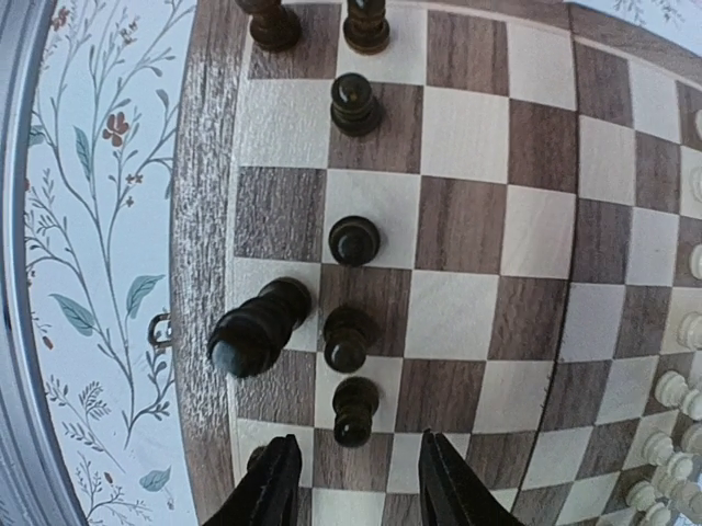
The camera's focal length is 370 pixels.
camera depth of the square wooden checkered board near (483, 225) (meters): 0.118
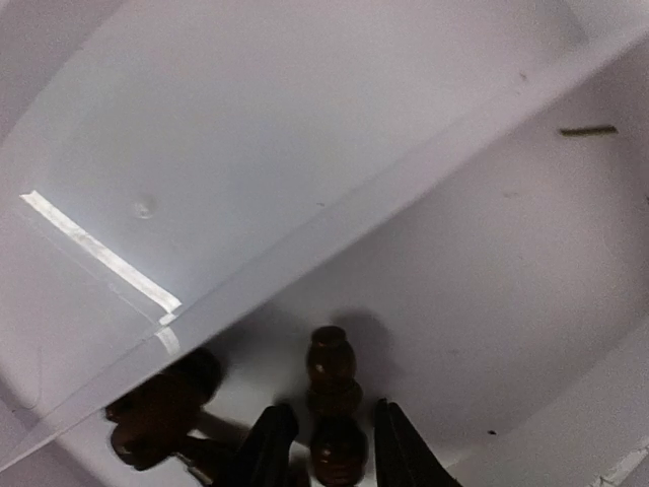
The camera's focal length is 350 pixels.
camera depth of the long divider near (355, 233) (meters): 0.068
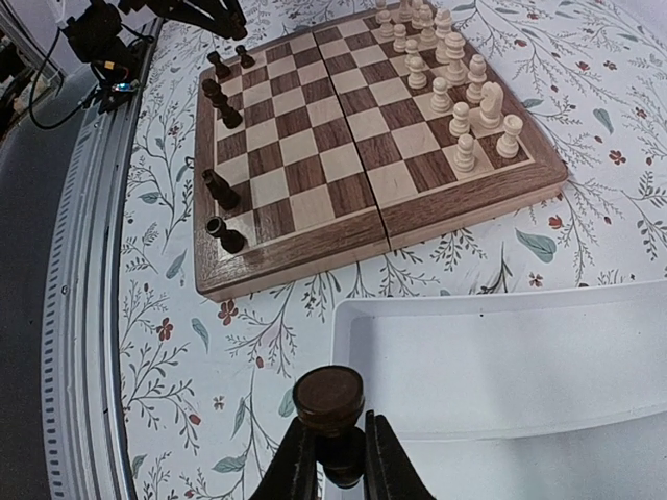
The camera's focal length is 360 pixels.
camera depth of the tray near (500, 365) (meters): 0.198
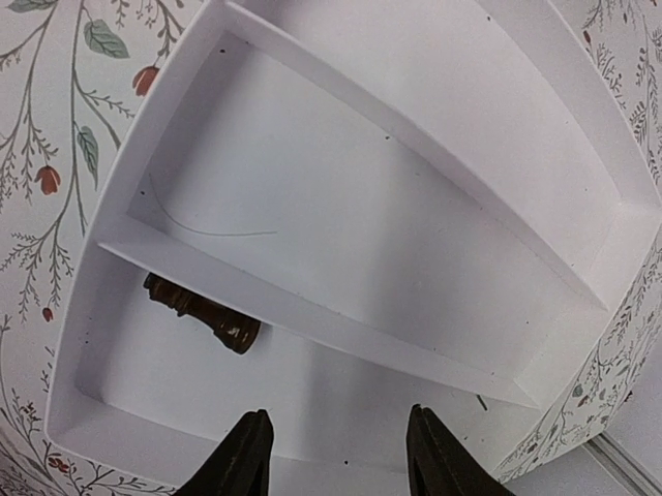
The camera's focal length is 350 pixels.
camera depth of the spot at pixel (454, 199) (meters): 0.153
